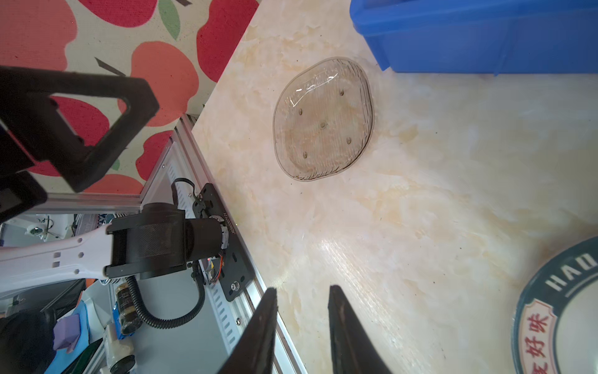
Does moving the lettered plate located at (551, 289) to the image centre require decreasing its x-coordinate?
yes

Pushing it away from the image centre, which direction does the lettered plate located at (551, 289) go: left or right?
right

